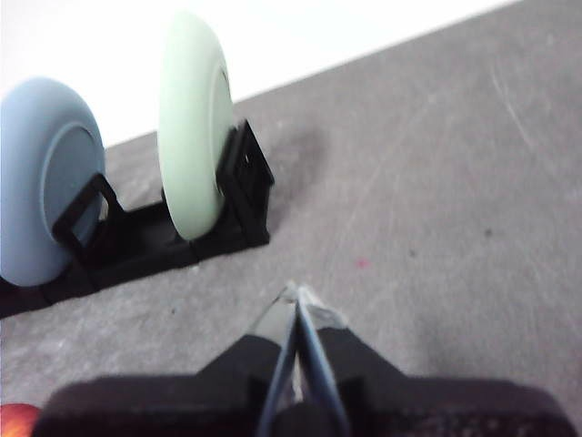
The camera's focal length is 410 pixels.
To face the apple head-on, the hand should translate 0.146 metres left and 0.104 metres down.
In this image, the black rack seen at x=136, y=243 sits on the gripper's left.
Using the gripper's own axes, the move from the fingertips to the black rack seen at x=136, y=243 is 0.174 metres left, 0.115 metres down and 0.290 metres forward.
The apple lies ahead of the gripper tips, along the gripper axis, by 0.046 metres.
